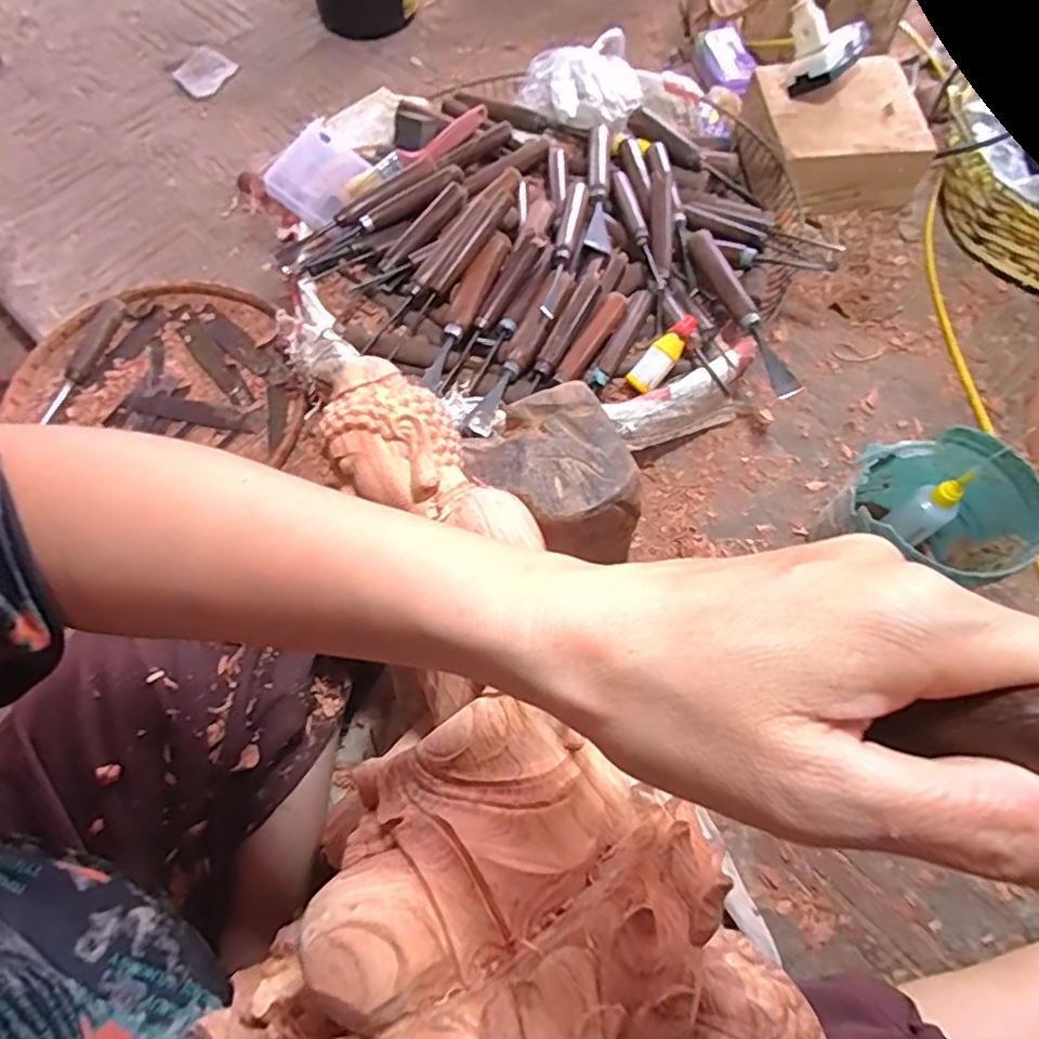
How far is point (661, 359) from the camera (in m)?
0.515
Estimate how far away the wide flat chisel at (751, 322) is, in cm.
53.8
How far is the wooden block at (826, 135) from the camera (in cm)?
65.8
